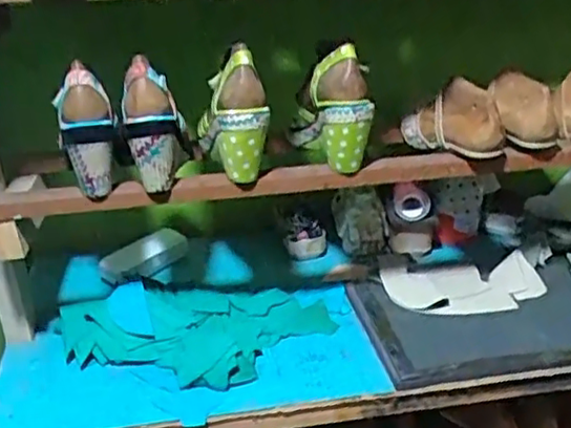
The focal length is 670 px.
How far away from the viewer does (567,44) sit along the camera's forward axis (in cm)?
92.7

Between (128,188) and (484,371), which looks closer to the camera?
(128,188)

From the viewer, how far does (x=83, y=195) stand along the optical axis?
0.744 metres

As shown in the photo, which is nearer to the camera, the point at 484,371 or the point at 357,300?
the point at 484,371

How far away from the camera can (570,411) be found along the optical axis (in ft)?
3.387

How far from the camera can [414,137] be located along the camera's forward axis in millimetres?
974

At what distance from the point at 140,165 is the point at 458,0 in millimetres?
423

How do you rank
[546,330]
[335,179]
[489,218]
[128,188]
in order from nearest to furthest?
[128,188], [335,179], [546,330], [489,218]

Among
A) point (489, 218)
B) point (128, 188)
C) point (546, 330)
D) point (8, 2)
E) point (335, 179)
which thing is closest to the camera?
point (8, 2)

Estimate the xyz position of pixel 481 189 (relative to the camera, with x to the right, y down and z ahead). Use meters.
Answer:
(0.328, -0.041, 1.139)

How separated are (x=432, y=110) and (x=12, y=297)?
24.67 inches

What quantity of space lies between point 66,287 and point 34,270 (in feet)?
0.216

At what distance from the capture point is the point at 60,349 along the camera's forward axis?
34.57 inches

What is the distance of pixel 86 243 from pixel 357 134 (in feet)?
1.415

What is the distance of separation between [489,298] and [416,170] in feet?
0.903

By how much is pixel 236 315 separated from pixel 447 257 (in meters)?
0.415

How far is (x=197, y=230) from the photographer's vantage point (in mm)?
1066

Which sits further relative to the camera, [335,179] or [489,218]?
[489,218]

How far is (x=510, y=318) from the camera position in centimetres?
97.8

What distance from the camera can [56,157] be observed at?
0.852 m

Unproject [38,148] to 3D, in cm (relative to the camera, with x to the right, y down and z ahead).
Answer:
(-31.5, -8.4, 83.9)

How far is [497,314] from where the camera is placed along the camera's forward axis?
978 mm

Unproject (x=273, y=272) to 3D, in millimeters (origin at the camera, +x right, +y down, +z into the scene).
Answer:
(-20, 95, 1096)
